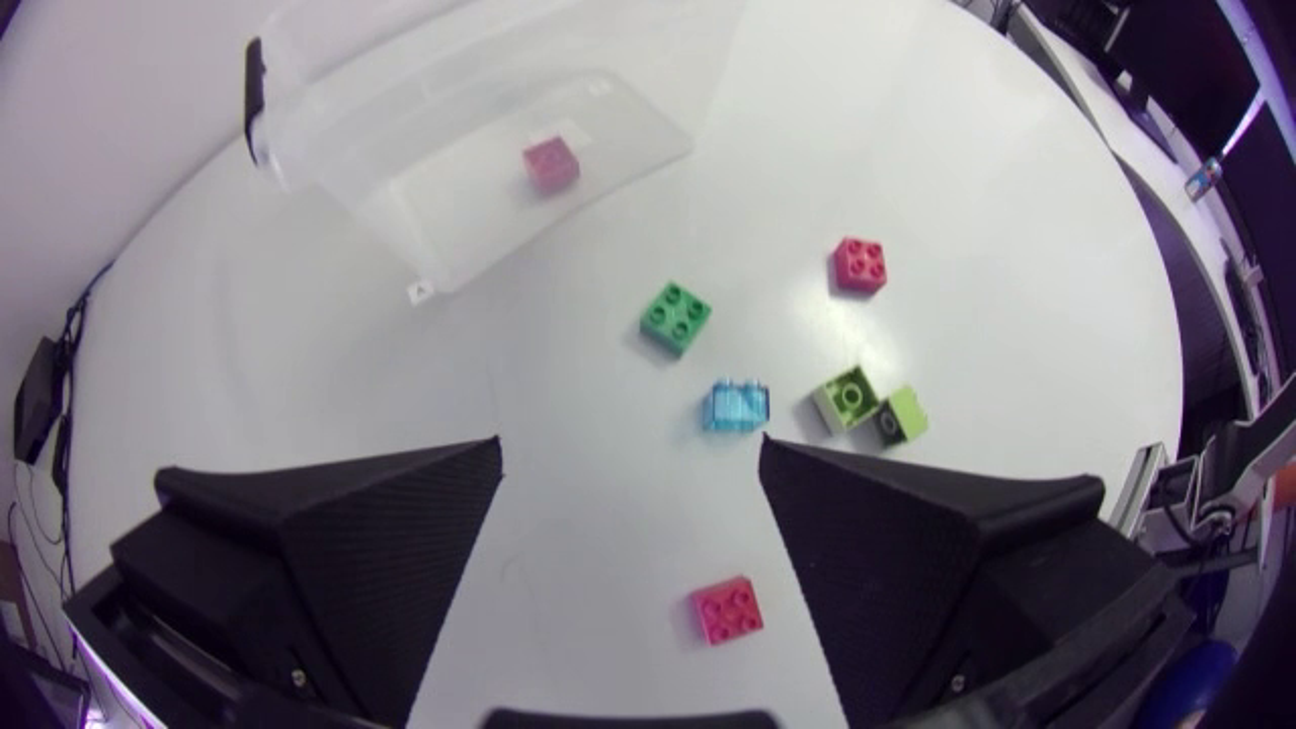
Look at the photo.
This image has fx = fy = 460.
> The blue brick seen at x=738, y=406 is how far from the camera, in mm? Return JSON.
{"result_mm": 239}
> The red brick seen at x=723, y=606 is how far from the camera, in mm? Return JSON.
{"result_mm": 208}
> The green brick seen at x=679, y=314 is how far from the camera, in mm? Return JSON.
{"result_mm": 270}
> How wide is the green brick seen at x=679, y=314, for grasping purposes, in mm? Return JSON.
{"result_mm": 33}
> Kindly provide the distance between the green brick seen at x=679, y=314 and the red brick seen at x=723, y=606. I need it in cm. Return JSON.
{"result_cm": 16.8}
